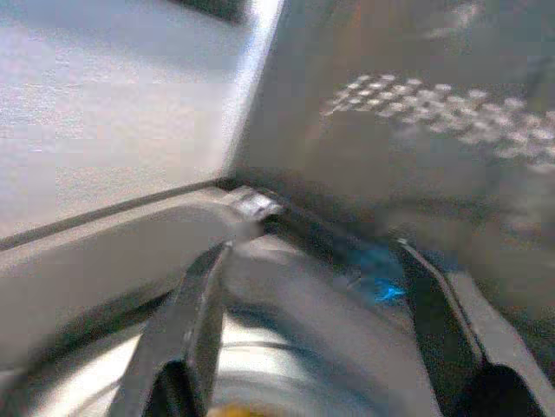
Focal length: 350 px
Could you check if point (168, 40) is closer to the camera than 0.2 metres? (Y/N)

N.

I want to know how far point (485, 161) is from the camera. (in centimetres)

Roughly 23.5 centimetres.

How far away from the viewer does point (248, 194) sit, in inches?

Roughly 12.8 inches.

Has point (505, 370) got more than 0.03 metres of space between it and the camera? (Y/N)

Y.

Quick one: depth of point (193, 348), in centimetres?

Roughly 6.8 centimetres.

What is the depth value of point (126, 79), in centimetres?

Roughly 38.3 centimetres.

